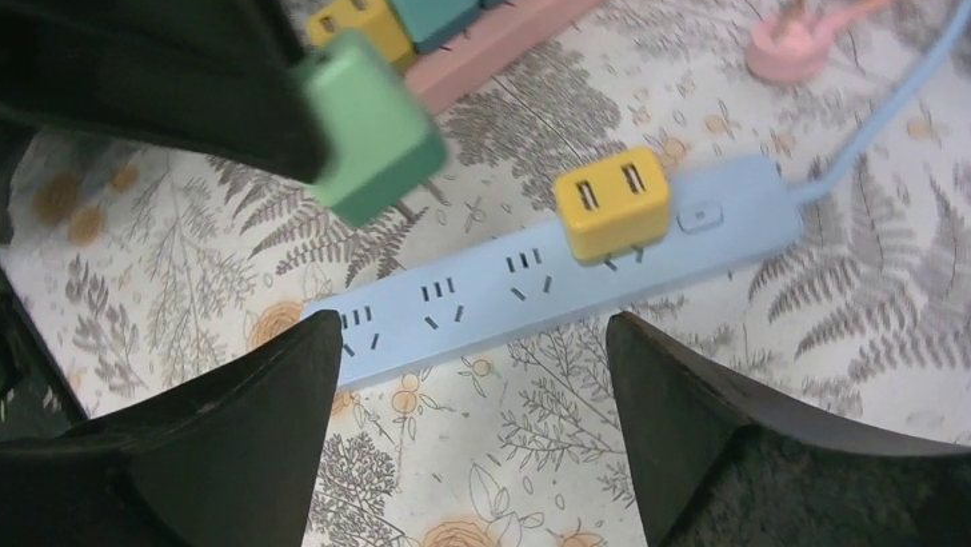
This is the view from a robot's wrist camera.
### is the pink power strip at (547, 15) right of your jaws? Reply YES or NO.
YES

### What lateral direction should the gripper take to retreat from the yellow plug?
left

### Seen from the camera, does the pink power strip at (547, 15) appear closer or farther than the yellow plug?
farther

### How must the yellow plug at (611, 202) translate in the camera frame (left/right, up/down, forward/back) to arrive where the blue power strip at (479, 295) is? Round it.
5 cm left, then 4 cm down, then 5 cm forward

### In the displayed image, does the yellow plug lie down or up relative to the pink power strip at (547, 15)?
down

